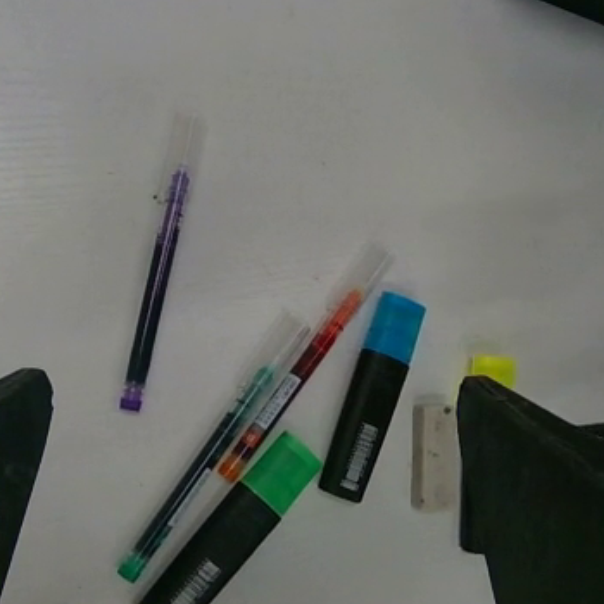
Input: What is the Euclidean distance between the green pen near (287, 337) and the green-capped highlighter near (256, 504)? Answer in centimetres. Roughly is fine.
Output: 8 centimetres
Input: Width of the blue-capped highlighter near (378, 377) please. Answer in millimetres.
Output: 25 millimetres
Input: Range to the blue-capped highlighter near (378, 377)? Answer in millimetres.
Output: 334 millimetres
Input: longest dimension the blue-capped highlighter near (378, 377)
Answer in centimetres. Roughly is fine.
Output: 10 centimetres
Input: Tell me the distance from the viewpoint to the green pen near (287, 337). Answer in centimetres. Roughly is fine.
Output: 33 centimetres
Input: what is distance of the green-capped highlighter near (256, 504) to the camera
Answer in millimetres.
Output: 304 millimetres
